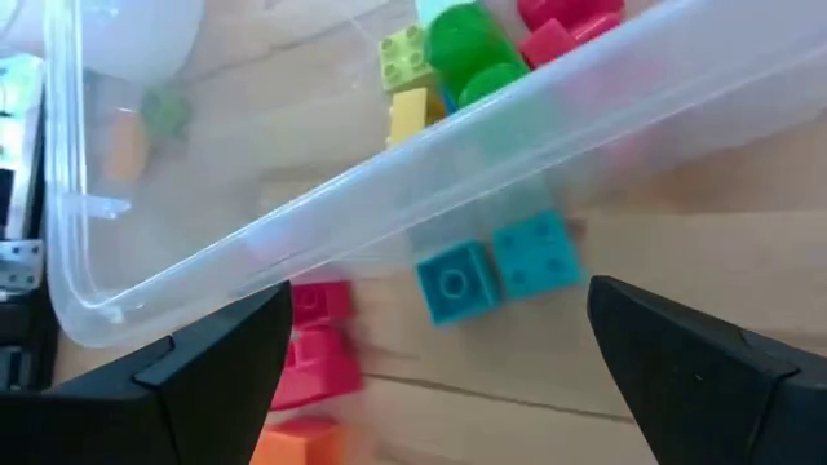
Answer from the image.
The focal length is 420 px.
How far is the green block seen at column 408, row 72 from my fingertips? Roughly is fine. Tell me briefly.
About 6 in from the green block seen at column 408, row 72.
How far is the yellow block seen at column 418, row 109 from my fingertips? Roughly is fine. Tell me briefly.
About 5 in from the yellow block seen at column 418, row 109.
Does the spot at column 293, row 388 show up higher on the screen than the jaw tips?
No.
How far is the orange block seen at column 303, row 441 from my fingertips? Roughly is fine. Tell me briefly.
About 6 in from the orange block seen at column 303, row 441.
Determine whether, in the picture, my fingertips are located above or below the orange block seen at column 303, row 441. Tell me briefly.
In the picture, the fingertips are above the orange block seen at column 303, row 441.
